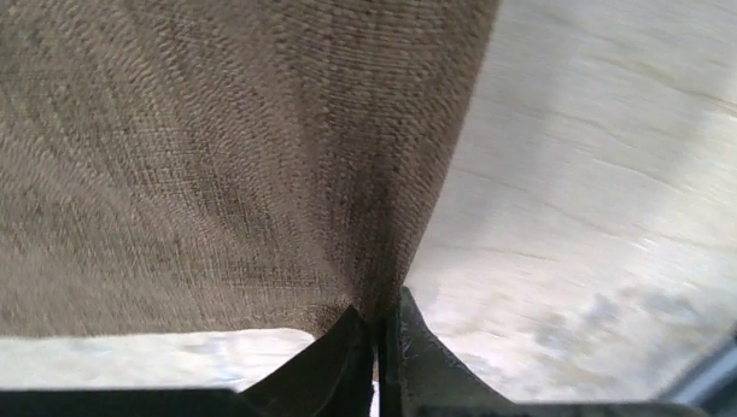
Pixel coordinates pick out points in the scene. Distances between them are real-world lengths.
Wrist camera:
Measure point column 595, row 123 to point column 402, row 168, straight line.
0.045 m
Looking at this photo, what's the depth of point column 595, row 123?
0.114 m
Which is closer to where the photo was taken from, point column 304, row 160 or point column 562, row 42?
Point column 562, row 42
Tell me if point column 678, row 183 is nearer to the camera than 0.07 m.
No
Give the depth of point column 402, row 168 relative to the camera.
0.121 m
